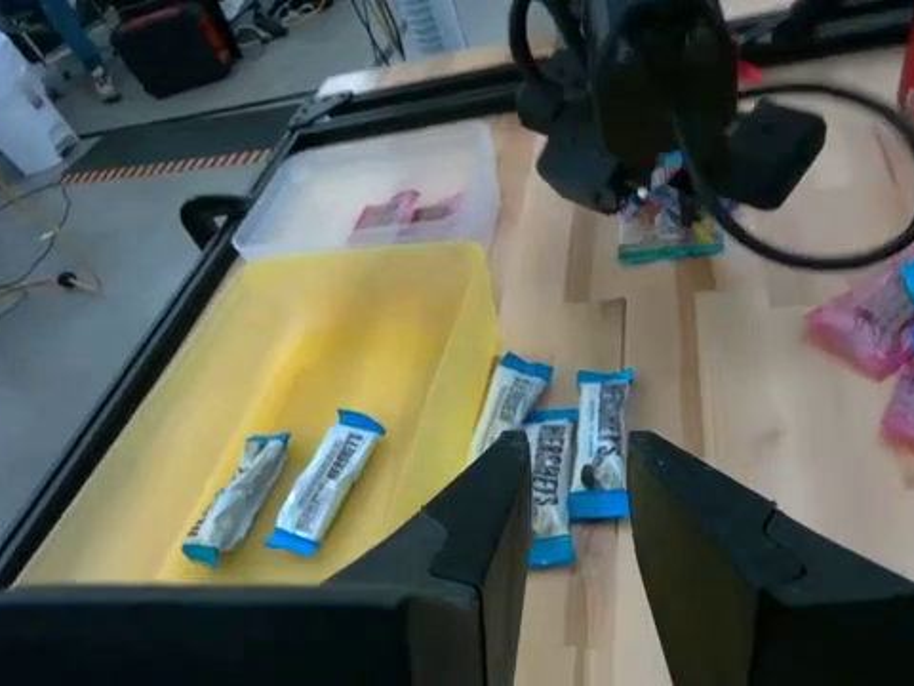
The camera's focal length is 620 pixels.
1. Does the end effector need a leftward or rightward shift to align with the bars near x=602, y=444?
right
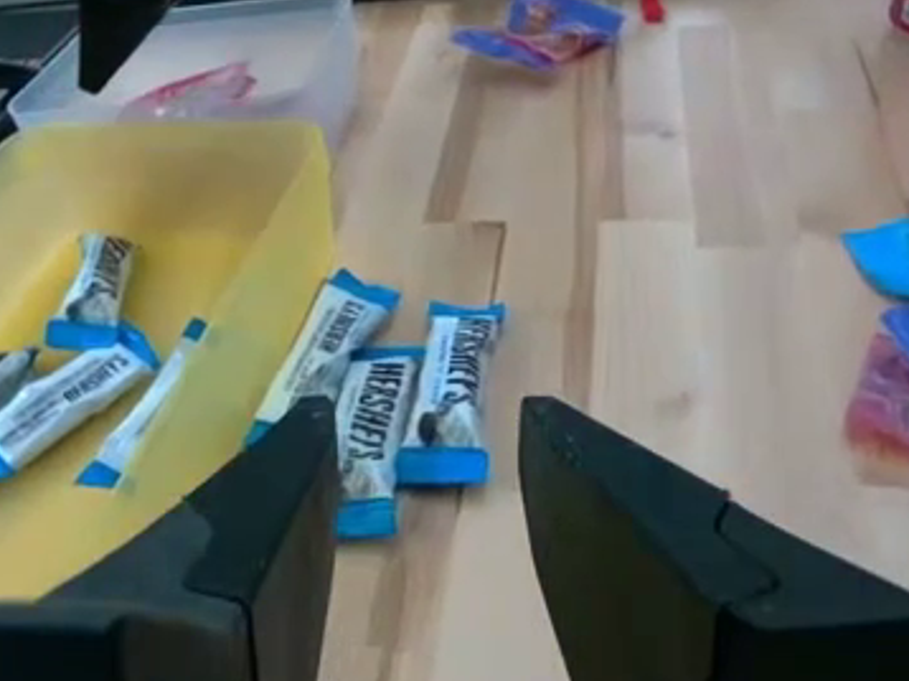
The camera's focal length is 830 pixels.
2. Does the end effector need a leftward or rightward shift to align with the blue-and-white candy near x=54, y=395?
left
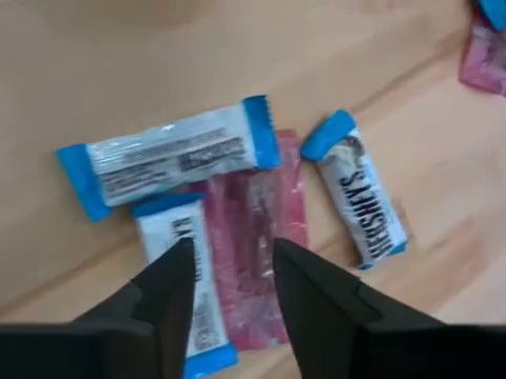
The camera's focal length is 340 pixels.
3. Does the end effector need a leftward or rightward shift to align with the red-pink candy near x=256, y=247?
right
